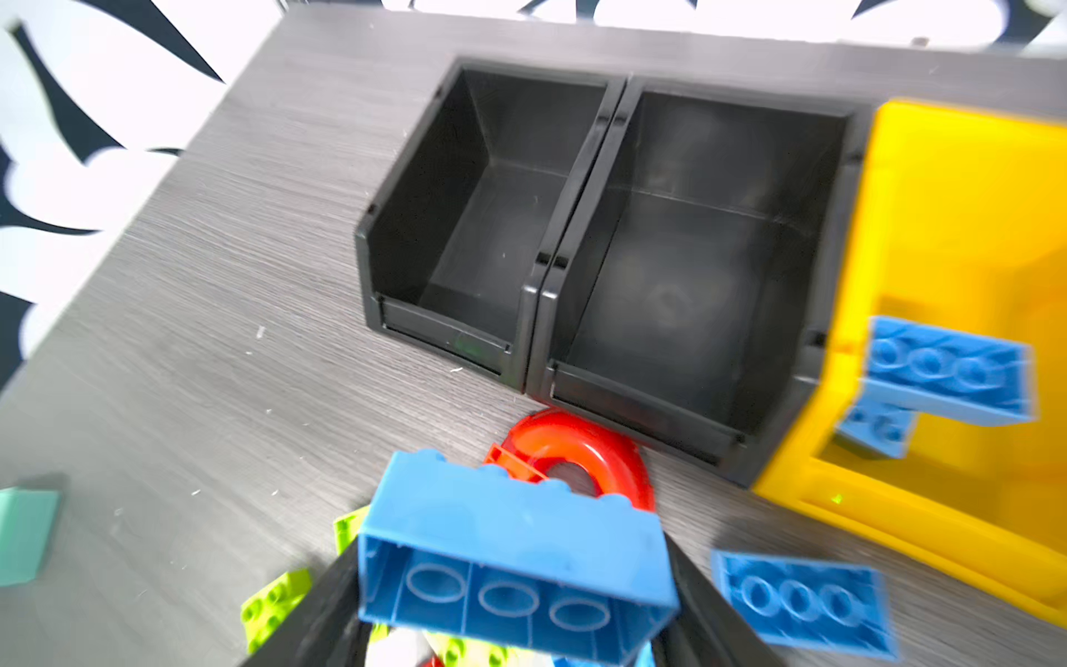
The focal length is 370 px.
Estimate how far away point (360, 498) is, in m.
0.248
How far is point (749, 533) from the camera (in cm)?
19.5
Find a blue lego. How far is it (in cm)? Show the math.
Pixel: (542, 563)
Opposite edges: (361, 529), (674, 585)
Span in pixels = √((674 − 361)² + (585 − 529)²) = 318 px
Physical span ≈ 6.2 cm
Depth = focal length × physical span ÷ span in pixels = 370 × 6.2 ÷ 318 = 7.2 cm
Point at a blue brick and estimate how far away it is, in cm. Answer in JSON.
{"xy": [953, 378], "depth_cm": 16.4}
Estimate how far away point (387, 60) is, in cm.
41.1
